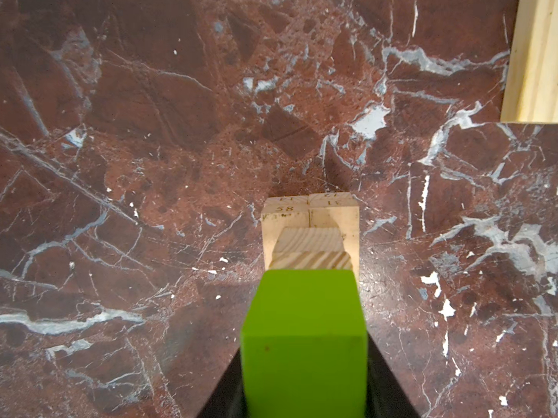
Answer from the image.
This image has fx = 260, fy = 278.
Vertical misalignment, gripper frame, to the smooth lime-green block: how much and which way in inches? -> up by 1.3 in
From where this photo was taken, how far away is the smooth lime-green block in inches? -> 2.4 in
